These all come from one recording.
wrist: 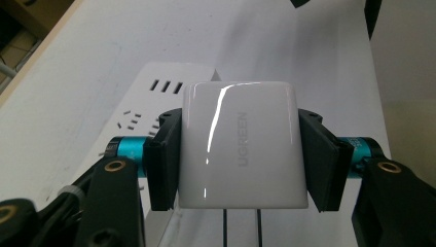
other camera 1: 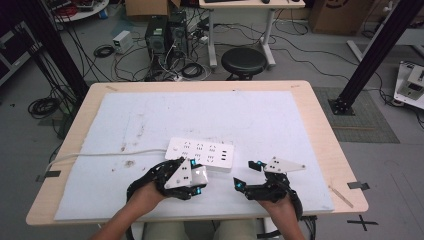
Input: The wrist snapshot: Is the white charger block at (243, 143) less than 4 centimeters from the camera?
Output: no
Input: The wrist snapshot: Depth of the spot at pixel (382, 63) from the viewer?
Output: 82.7 centimeters
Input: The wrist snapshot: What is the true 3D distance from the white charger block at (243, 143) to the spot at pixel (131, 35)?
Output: 32.9 centimeters
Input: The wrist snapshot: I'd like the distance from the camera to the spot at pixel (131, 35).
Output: 33.7 centimeters
